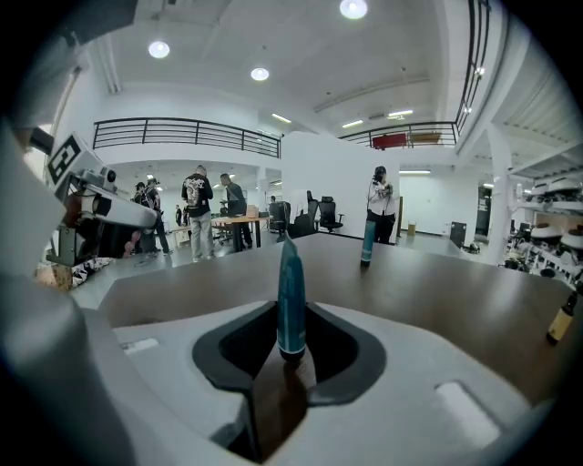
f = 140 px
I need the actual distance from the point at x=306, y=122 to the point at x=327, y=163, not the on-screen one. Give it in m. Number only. 4.10
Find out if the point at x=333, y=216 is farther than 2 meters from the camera yes
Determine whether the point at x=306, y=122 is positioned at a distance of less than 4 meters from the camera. no
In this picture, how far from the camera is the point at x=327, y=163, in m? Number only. 3.55
